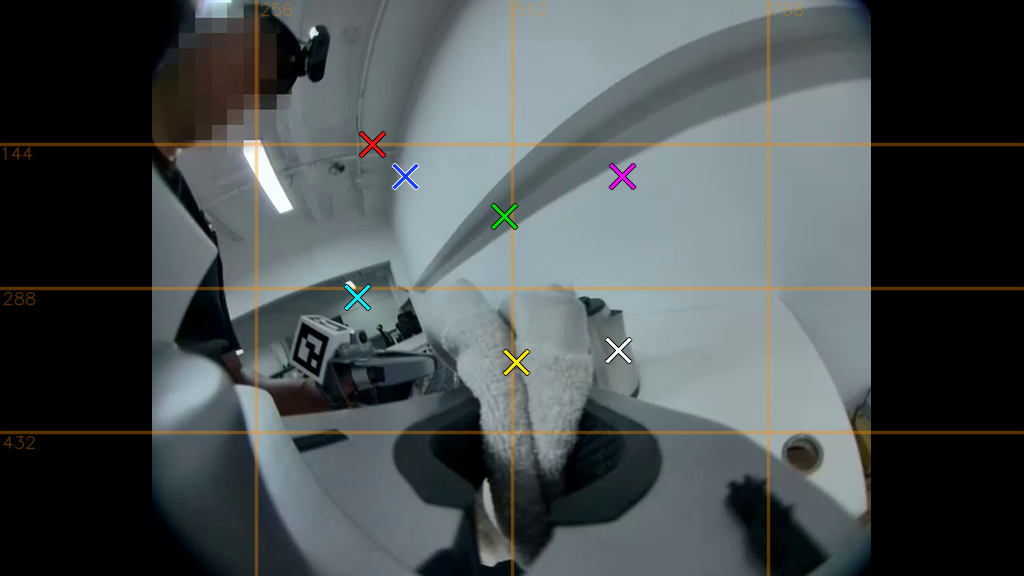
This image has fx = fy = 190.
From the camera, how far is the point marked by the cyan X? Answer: 4.720 metres
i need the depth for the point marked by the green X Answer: 1.029 metres
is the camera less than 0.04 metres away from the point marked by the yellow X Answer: No
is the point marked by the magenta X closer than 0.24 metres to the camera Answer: No
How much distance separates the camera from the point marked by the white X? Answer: 0.302 metres
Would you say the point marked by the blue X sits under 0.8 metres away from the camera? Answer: No
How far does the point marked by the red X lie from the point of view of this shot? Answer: 1.681 metres
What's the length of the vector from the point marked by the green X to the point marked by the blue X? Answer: 1.562 metres
